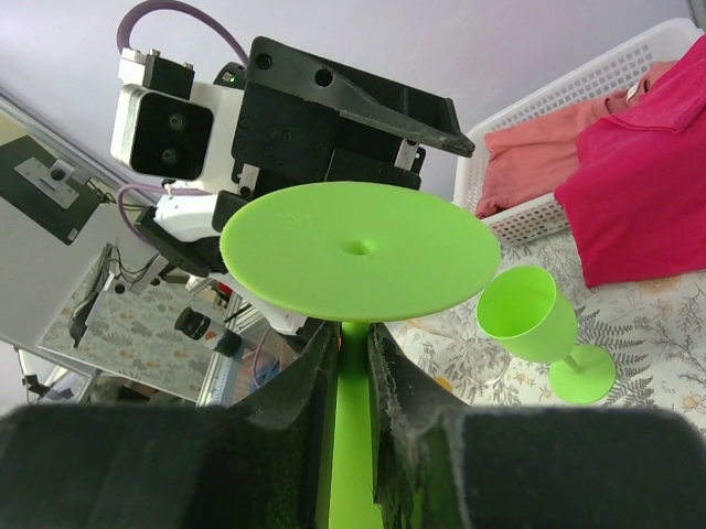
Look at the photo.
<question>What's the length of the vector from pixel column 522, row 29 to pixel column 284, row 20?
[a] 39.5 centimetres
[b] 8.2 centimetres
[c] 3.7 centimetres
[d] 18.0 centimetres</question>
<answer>a</answer>
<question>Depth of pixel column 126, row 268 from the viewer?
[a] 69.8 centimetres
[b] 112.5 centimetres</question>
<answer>b</answer>
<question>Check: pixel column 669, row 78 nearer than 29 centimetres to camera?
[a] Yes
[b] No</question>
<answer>b</answer>
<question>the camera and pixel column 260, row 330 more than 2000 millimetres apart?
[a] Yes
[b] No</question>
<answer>b</answer>
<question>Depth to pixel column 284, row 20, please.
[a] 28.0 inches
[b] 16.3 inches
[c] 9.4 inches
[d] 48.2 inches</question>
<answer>a</answer>
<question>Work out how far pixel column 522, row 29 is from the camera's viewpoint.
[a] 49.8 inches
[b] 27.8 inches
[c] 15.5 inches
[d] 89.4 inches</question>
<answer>b</answer>
